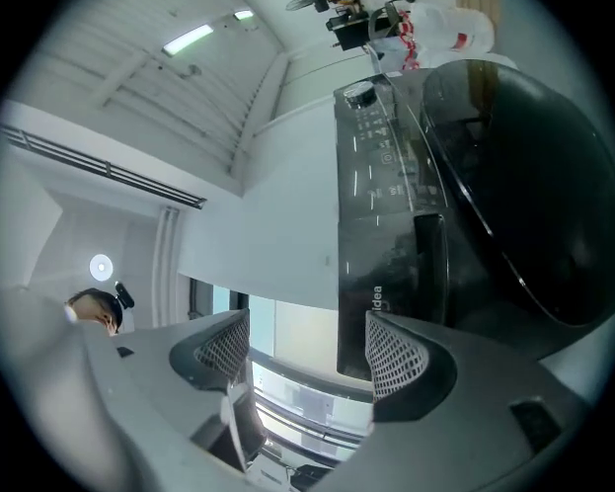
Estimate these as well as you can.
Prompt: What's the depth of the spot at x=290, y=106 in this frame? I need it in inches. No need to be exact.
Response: 82 inches

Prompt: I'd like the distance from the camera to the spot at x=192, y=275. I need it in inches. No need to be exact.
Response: 91 inches

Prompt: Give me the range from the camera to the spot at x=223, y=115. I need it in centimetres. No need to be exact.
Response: 170 centimetres

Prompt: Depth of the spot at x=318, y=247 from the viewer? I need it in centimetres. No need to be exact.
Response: 123 centimetres

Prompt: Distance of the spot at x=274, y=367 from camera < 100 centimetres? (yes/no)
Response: No

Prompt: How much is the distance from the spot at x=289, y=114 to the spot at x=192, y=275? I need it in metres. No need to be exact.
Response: 3.08 metres

